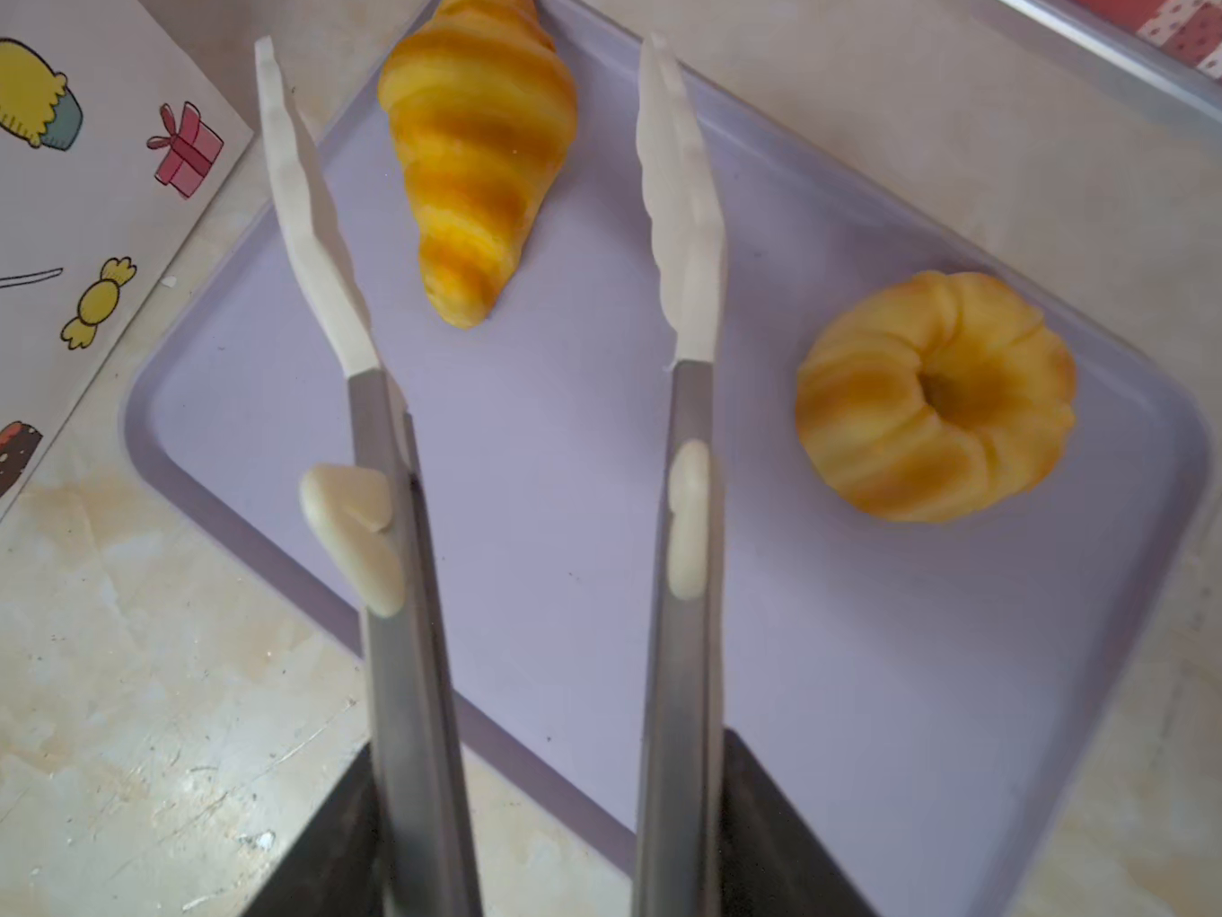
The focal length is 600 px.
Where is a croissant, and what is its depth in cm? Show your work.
Pixel: (476, 86)
Endpoints: (401, 165), (576, 122)
Size in pixels = √((576 − 401)² + (165 − 122)²) = 180 px
Actual size ≈ 7.6 cm
Depth = focal length × actual size / size in pixels = 600 × 7.6 / 180 = 25.3 cm
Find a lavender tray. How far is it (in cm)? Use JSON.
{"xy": [925, 652], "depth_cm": 23.9}
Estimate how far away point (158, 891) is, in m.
0.230
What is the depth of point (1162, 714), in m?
0.235
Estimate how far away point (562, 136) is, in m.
0.257
